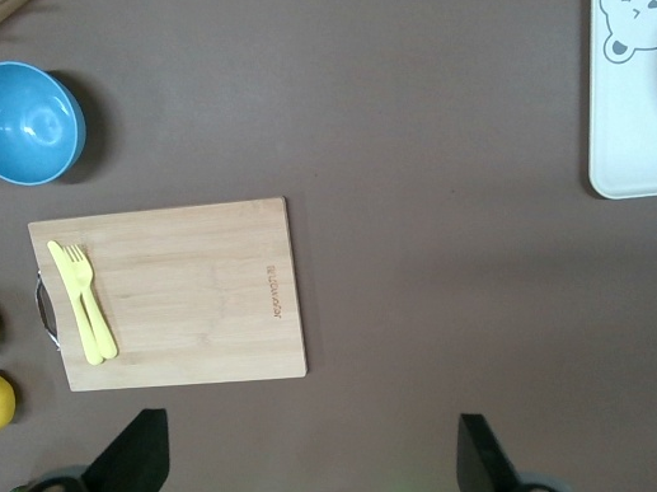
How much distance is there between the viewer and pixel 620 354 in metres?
0.624

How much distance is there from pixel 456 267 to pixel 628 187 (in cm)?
22.3

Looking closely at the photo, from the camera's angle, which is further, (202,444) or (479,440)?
(202,444)

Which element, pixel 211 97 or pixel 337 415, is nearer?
pixel 211 97

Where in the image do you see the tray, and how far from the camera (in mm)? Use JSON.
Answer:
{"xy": [646, 135], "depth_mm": 562}

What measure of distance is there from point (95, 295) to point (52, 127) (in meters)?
0.214

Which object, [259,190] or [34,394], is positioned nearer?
[259,190]

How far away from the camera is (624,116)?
56.0cm

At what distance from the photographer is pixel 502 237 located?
0.603 metres

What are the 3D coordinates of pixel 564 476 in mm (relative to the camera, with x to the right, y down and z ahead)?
(331, 323, 669)

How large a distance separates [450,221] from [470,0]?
0.252m

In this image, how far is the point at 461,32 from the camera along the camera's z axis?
556mm

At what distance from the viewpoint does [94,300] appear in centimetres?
64.5

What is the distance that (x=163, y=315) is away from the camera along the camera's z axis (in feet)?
2.126

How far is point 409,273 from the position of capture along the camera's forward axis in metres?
0.622

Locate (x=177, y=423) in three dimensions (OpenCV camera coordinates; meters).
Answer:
(-0.213, 0.251, 0.694)

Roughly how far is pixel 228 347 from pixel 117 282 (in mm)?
165

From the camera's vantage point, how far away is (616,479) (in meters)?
0.665
